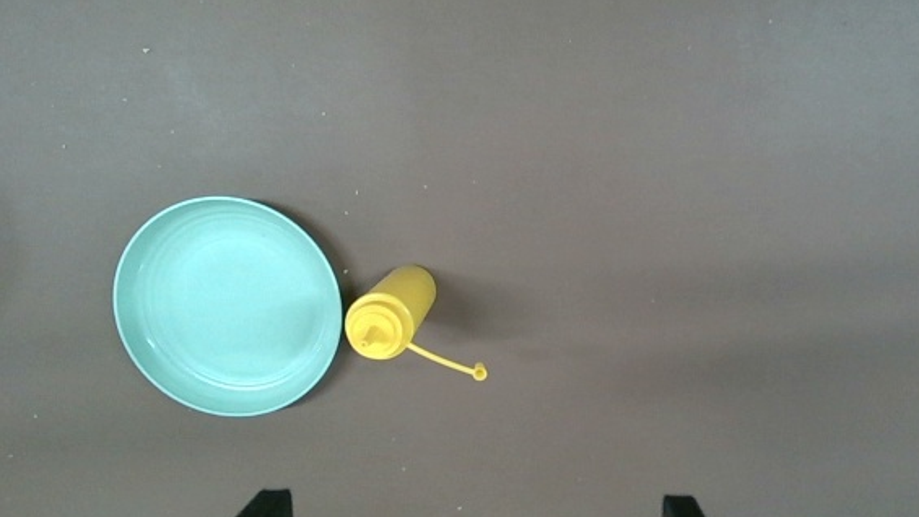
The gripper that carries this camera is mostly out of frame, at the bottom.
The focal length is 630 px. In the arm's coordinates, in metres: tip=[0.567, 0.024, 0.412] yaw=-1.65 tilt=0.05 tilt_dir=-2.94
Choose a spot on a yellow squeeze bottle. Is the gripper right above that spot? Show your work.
Yellow squeeze bottle: at (384, 317)
Spot straight below the gripper: (502, 273)
Error right in the picture ≈ -0.078 m
Error up in the picture ≈ -0.007 m
Picture right, in the arm's axes = (cos(yaw), sin(yaw)) = (cos(-1.65), sin(-1.65)) = (-0.079, -0.997)
Picture up, in the arm's axes = (-sin(yaw), cos(yaw)) = (0.997, -0.079)
Move = error right × picture right + error up × picture up = -0.078 × (-0.079, -0.997) + (-0.007) × (0.997, -0.079) = (-0.001, 0.078) m
Target = tip + move = (0.567, 0.024) + (-0.001, 0.078) = (0.566, 0.102) m
Distance to move = √((-0.001)² + 0.078²) = 0.078 m
Lined up (within 0.02 m)? 0.078 ≥ 0.02, so no
